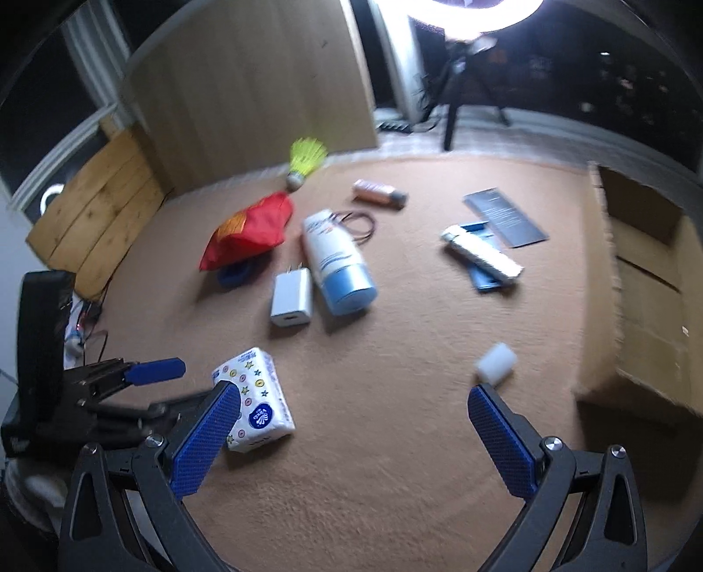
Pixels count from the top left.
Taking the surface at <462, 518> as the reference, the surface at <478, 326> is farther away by 7.3cm.
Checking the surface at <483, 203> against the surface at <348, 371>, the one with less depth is the surface at <348, 371>.
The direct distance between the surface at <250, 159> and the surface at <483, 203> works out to 44.8cm.
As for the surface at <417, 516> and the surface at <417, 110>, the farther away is the surface at <417, 110>.
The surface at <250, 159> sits 46.8cm from the camera.
